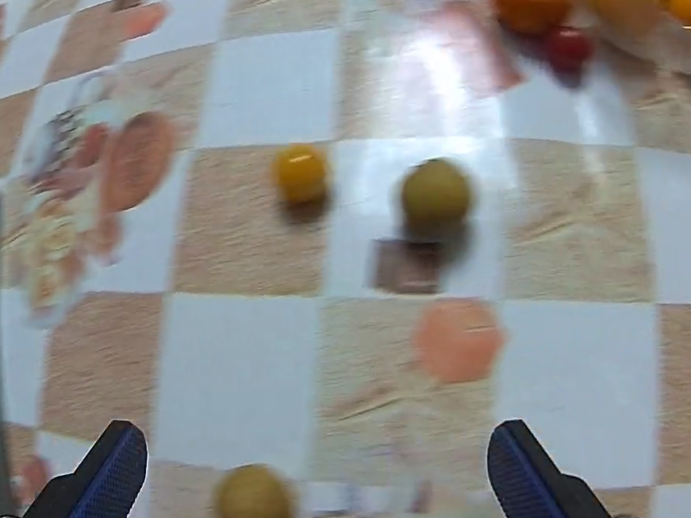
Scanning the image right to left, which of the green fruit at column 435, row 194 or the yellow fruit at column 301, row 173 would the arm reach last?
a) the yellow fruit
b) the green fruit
a) the yellow fruit
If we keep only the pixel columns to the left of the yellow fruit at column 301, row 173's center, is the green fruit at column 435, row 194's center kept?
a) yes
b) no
b) no
